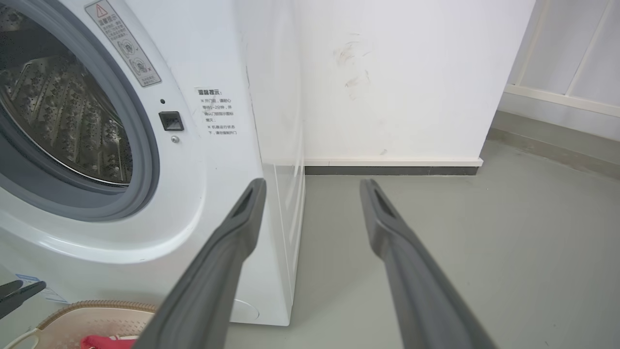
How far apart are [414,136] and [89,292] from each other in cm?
101.3

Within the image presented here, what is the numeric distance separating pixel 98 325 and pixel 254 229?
597 mm

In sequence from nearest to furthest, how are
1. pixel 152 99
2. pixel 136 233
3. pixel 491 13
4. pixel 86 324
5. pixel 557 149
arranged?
pixel 152 99 → pixel 136 233 → pixel 86 324 → pixel 491 13 → pixel 557 149

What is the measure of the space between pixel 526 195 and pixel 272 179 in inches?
39.04

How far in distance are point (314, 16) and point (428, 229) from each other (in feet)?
2.40

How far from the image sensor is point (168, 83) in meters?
0.24

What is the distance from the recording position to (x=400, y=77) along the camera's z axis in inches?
30.49

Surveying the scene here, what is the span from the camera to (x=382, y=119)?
33.70 inches

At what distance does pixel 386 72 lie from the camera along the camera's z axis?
0.77 metres

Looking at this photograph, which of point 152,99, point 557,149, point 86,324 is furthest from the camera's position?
point 557,149

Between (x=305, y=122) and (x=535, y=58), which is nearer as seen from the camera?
(x=305, y=122)

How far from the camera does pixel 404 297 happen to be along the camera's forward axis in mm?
69

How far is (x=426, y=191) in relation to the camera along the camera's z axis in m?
0.89

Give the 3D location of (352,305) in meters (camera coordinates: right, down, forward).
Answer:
(0.104, 0.316, 0.561)

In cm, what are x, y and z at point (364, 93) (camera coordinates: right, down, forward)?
(19.0, -26.5, 81.3)

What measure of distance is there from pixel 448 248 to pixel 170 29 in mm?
785

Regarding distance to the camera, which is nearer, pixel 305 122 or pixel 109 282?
pixel 109 282

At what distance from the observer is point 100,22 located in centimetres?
21.6

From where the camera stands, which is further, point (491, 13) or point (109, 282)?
point (491, 13)

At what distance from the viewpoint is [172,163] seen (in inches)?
11.92

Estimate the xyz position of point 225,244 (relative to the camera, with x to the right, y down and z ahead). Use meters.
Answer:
(-0.026, 0.023, 0.076)

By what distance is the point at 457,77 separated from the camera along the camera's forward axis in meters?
0.76

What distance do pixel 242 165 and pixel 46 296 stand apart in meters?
0.66
